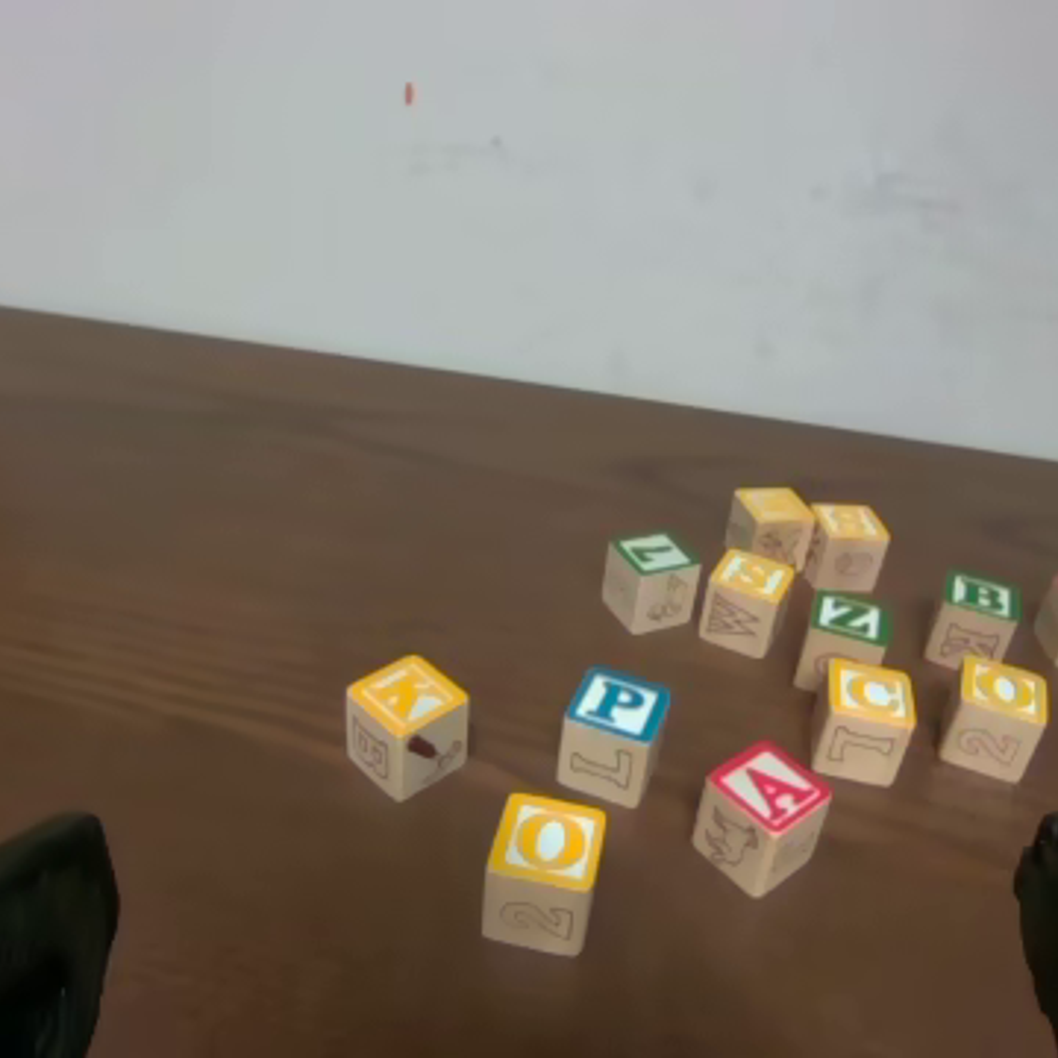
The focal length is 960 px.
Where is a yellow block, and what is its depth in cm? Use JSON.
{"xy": [548, 839], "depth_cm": 27.1}
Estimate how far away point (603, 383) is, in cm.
62.9
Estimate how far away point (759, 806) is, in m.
0.288
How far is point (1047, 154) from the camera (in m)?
0.520
